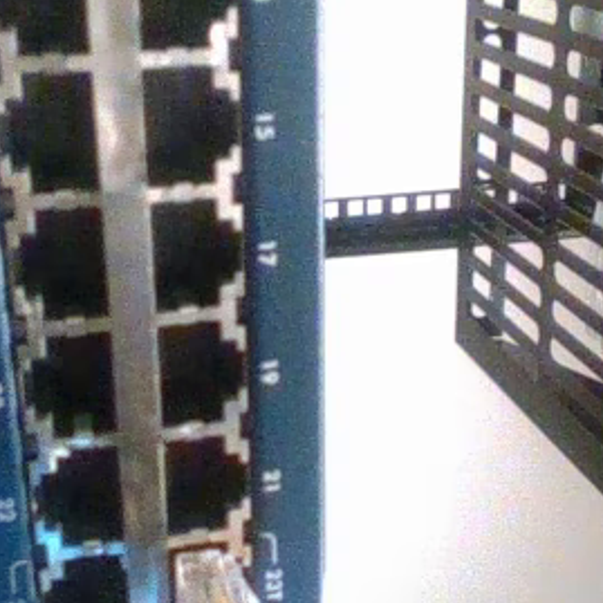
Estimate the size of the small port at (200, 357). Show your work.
Actual size ~ 1.1 cm
Edges: (199, 323), (204, 420)
Size in pixels = sqrt((204 - 199)**2 + (420 - 323)**2) = 97 px
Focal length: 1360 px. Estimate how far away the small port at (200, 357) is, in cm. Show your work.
Depth = focal length * actual size / size in pixels = 1360 * 1.1 / 97 = 15.4 cm
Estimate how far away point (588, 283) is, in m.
0.464
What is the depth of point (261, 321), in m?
0.155
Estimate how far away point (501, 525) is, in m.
3.234
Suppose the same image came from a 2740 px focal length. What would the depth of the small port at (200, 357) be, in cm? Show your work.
Depth = focal length * actual size / size in pixels = 2740 * 1.1 / 97 = 31.1 cm
